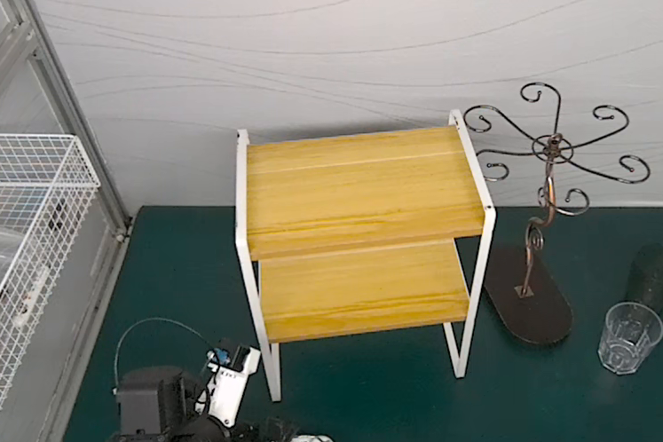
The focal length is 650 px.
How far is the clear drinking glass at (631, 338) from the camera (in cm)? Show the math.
True span ≈ 11.3 cm
Edge pixels: (624, 373), (638, 302)
Span in the image = √((638 − 624)² + (373 − 302)²) = 72 px
Distance from the camera = focal length × true span ÷ span in the image = 650 × 11.3 ÷ 72 = 102.0 cm
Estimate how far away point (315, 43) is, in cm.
100.2
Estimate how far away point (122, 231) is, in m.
1.239
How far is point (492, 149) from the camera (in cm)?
86.5
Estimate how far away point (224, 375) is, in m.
0.721
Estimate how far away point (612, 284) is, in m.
1.057
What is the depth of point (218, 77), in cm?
105.1
